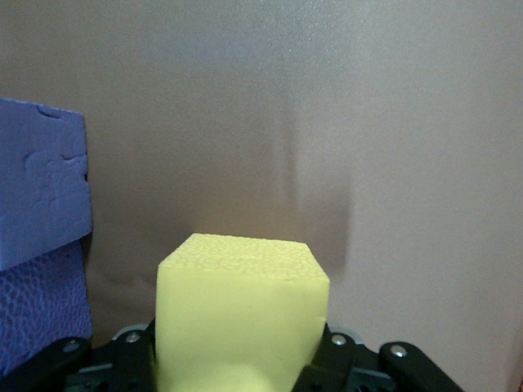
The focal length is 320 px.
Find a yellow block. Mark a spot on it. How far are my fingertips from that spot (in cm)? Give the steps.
Where the fingertips would meet: pixel (244, 319), depth ≈ 16.4 cm
Yellow block: pixel (242, 301), depth ≈ 10.6 cm
Ahead = object depth - fingertip depth = 10.6 - 16.4 = -5.8 cm
Right of the fingertips ≈ 0.3 cm
Down from the fingertips ≈ -2.8 cm
Total distance = √(ahead² + right² + down²) = √((-5.8)² + 0.3² + (-2.8)²) = 6.4 cm
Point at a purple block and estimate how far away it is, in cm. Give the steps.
Position in the image: (44, 188)
Edges: (45, 106), (45, 252)
Size in pixels = 252 - 106 = 146 px
Actual size ≈ 6.0 cm
Depth = focal length · actual size / size in pixels = 320 · 6.0 / 146 = 13.2 cm
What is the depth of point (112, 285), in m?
0.170
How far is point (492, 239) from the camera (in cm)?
16.6
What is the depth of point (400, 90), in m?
0.154
